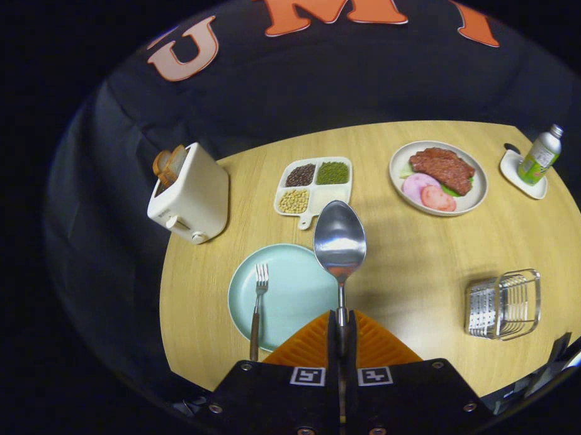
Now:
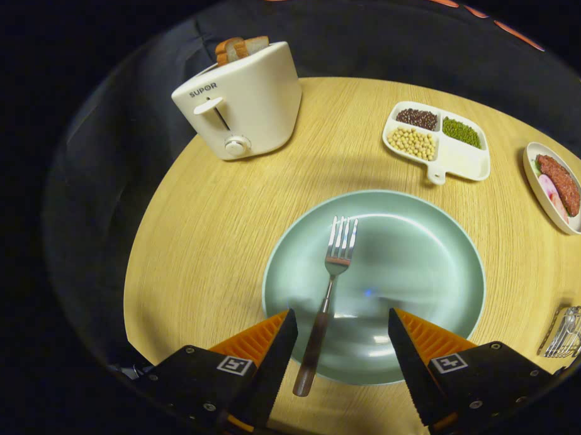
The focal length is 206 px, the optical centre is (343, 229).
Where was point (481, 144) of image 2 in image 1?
[347, 177]
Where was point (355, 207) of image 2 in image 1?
[263, 257]
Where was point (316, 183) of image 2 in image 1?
[246, 246]
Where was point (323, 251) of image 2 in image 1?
[255, 284]
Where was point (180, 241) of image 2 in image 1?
[188, 296]
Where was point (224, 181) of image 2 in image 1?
[201, 257]
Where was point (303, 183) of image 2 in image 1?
[240, 248]
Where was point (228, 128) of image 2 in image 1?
[189, 228]
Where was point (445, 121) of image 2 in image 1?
[321, 167]
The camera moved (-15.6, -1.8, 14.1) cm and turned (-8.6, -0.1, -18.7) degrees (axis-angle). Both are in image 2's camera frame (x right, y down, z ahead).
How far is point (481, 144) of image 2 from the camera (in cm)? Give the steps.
Same point in image 1: (347, 177)
Lens distortion: too large to triangulate
Estimated depth ≈ 24.3 cm
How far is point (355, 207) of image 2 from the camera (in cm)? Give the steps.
Same point in image 1: (263, 257)
Lens distortion: too large to triangulate
Estimated depth ≈ 20.4 cm
